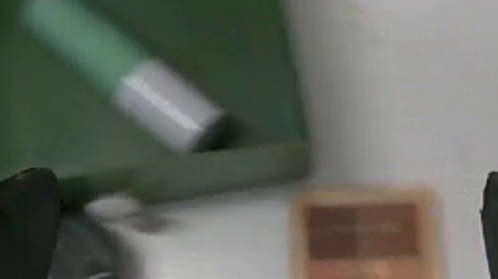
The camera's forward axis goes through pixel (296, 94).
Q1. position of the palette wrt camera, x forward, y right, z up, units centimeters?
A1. (34.1, 3.2, -6.8)

